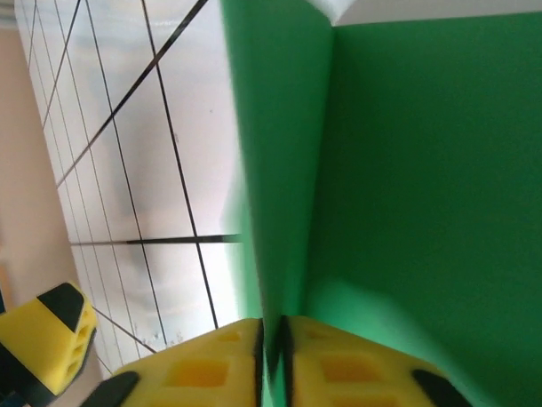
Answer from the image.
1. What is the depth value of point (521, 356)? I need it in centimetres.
7.6 centimetres
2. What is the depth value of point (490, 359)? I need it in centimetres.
8.1 centimetres
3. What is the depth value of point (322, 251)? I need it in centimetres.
11.8 centimetres
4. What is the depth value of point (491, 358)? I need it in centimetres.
8.1 centimetres
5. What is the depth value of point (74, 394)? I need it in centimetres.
60.9 centimetres
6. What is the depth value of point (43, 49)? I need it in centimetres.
44.2 centimetres
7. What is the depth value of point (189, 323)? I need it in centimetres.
22.5 centimetres
